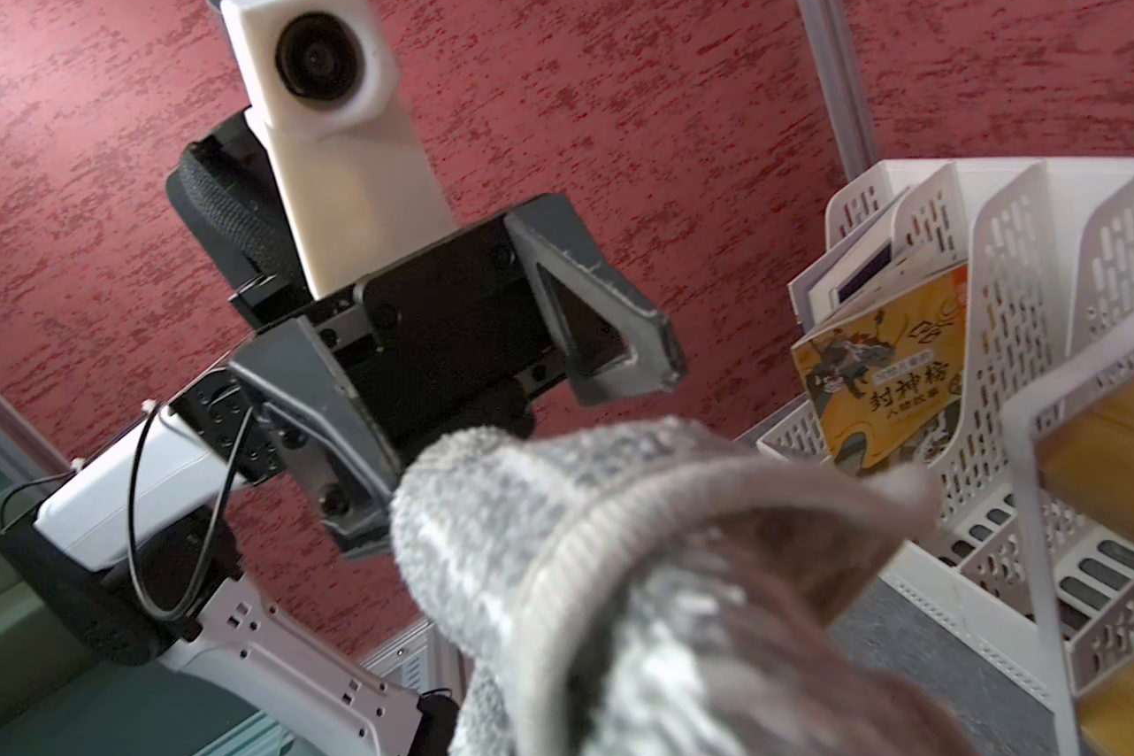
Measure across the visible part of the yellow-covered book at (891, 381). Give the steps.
Real size ≈ 14.1 cm
Opposite edges: (816, 412), (964, 352)
Apparent size = √((964 - 816)² + (412 - 352)²) = 160 px
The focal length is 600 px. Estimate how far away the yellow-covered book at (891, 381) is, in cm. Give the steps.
Distance = focal length × real size / apparent size = 600 × 14.1 / 160 = 52.9 cm
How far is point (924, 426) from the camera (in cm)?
56.9
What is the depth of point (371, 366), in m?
0.181
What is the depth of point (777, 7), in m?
0.726
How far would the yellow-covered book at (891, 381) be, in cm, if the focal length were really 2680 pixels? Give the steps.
Distance = focal length × real size / apparent size = 2680 × 14.1 / 160 = 236.2 cm
